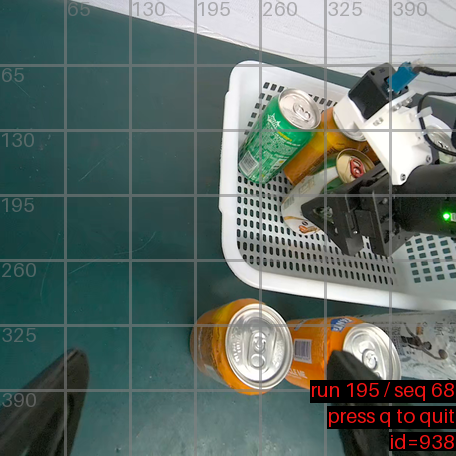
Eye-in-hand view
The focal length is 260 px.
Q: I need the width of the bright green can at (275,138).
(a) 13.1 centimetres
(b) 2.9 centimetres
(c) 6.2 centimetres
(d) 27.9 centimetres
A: (c) 6.2 centimetres
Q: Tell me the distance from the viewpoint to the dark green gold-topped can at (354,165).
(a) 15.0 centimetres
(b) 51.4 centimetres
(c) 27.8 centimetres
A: (c) 27.8 centimetres
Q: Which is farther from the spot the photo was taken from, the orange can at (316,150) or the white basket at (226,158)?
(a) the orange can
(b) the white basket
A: (a) the orange can
